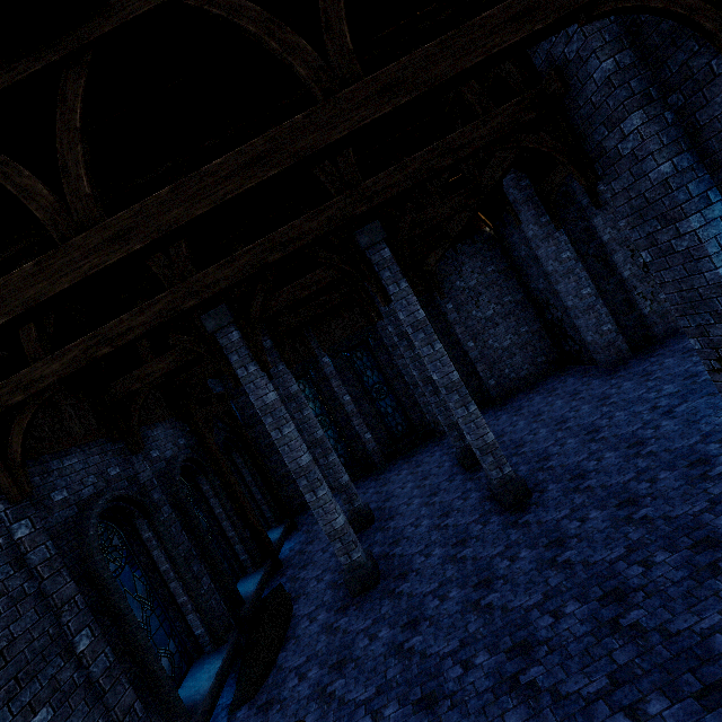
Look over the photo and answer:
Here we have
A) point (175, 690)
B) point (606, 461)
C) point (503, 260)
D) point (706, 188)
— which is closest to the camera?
point (706, 188)

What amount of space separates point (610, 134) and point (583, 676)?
7.10 meters

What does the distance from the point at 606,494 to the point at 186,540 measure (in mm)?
9355

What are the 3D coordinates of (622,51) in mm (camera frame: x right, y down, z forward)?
(3425, -4061, 4734)

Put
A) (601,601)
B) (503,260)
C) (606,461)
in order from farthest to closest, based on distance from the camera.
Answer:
(503,260)
(606,461)
(601,601)

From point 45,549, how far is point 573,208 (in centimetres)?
1717

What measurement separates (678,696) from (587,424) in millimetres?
7277

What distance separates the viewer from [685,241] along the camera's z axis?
493cm

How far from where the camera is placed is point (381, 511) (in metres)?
11.8

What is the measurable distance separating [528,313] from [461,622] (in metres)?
13.5

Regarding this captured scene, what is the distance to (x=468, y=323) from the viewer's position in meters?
16.2

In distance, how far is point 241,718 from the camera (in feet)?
21.5

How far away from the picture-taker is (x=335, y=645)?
704 centimetres

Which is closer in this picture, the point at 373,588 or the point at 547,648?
the point at 547,648

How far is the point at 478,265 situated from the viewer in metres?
16.2

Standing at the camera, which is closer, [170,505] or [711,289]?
[711,289]

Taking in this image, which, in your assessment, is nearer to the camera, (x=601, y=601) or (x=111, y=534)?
(x=601, y=601)

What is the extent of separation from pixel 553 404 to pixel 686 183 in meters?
9.28

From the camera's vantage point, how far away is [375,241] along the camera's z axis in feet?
27.2

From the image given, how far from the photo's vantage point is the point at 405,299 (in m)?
8.37

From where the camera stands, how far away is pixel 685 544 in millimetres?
5242

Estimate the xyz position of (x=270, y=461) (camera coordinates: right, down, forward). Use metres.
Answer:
(-4.06, 4.51, 16.12)

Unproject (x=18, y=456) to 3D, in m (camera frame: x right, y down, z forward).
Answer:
(-5.34, 1.49, 5.63)
